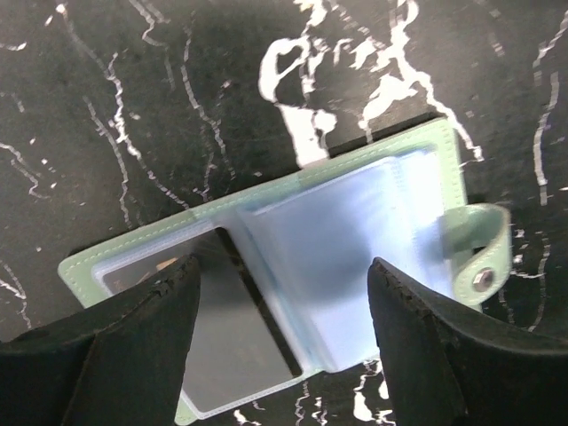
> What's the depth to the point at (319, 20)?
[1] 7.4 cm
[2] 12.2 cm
[2]
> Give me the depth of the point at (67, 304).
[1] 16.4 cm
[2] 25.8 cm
[1]
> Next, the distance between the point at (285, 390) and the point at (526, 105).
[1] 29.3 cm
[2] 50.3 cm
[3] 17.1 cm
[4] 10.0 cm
[3]
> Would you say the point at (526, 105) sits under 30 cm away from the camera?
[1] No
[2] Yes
[2]
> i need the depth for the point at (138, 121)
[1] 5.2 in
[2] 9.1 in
[1]
